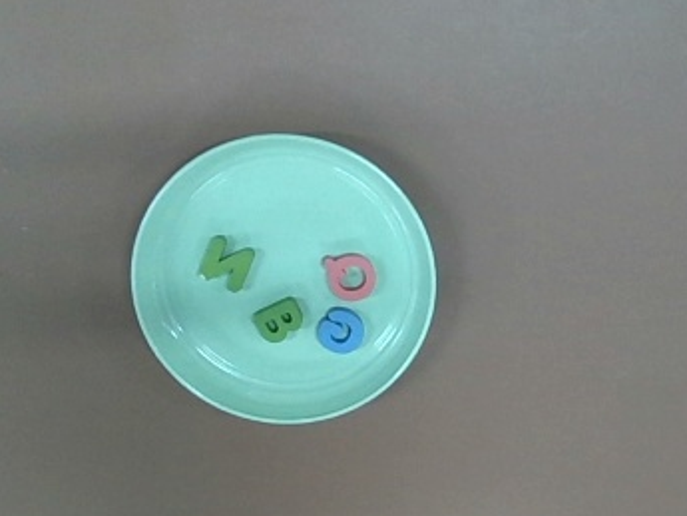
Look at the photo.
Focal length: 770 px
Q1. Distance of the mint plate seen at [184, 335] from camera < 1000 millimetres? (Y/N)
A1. Y

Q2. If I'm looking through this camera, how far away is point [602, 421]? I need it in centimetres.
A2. ~55.3 centimetres

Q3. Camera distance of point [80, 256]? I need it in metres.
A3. ~0.537 metres

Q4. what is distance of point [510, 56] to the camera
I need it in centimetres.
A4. ~49.0 centimetres

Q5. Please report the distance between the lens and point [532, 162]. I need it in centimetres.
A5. ~50.7 centimetres

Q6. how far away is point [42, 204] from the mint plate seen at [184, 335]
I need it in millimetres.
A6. ~126 millimetres

